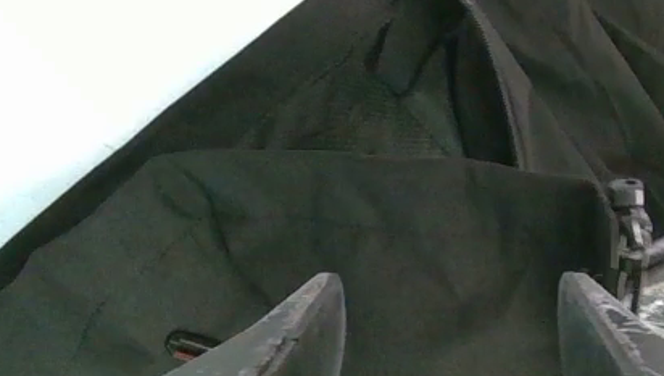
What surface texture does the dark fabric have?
Wrinkled and creased

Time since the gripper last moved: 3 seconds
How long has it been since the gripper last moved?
It has been 3 seconds since the gripper last moved.

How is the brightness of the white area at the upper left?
Very bright, nearly washed out

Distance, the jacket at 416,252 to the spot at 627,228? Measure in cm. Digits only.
7.6

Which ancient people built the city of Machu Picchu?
The Inca built Machu Picchu.

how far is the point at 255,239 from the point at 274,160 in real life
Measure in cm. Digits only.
3.0

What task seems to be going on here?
The gripper seems to be handling a dark fabric item, perhaps a garment or bag.

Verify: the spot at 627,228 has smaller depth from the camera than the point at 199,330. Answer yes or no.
Yes

